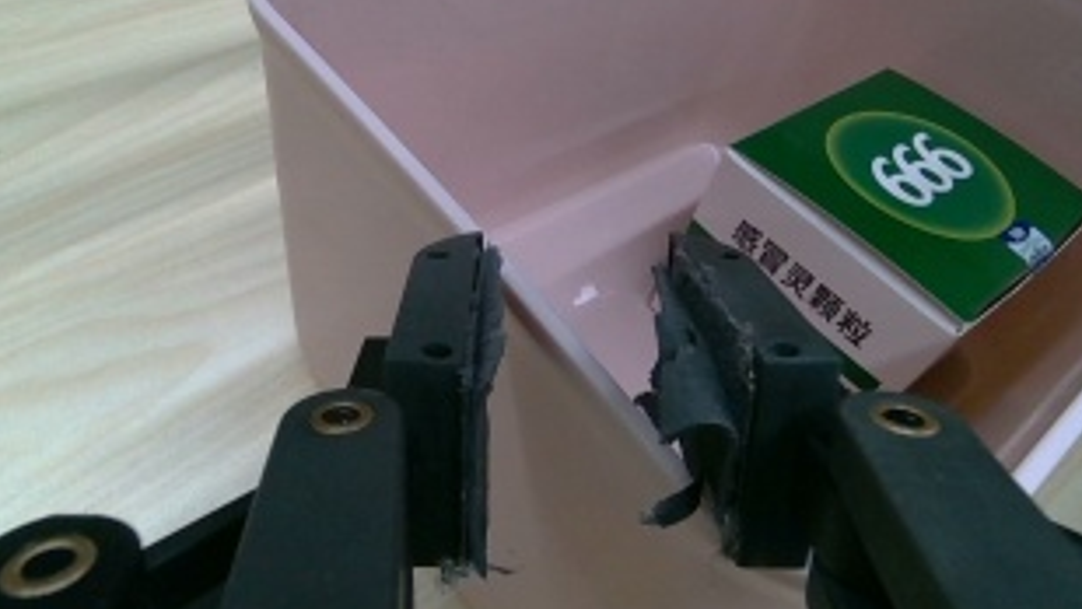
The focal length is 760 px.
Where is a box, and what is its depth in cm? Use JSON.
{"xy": [894, 211], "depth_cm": 19.9}
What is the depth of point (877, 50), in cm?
26.0
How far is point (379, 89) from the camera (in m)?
0.196
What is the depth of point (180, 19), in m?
0.333
